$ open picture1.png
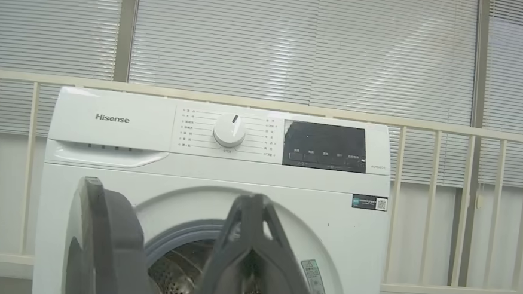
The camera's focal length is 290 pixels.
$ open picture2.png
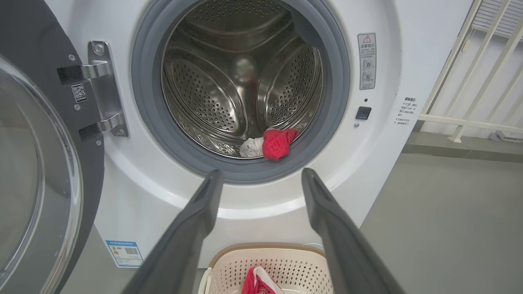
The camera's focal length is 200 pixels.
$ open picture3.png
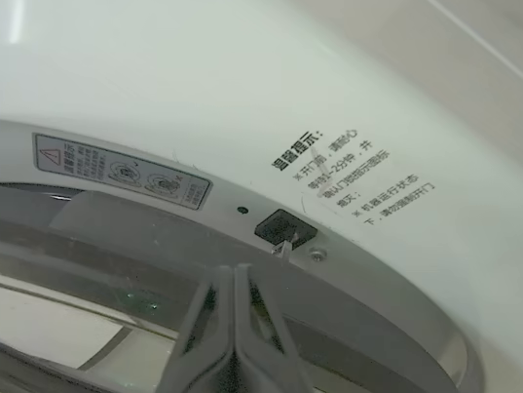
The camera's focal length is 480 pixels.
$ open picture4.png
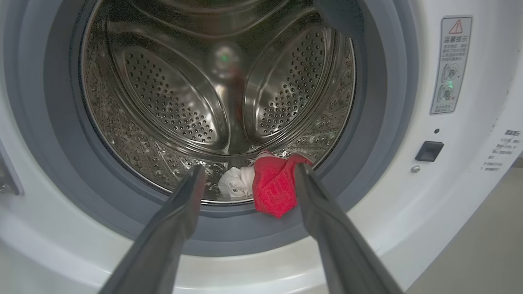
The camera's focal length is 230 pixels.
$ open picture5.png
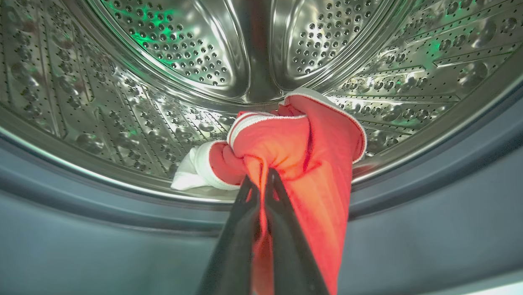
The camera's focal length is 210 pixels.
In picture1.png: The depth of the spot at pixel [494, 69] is 1.458 m.
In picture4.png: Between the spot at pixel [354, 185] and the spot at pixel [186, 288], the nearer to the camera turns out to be the spot at pixel [354, 185].
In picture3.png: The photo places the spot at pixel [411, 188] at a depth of 0.140 m.
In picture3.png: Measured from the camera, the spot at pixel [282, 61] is 0.115 m away.
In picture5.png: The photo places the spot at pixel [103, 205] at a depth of 0.154 m.
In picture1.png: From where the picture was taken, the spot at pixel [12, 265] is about 1.167 m away.
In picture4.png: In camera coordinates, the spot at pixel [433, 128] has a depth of 0.216 m.
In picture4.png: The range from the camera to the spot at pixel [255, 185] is 0.302 m.
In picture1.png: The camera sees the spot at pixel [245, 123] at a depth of 0.497 m.
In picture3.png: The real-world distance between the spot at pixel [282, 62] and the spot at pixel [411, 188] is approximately 0.054 m.
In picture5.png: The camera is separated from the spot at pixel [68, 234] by 0.128 m.
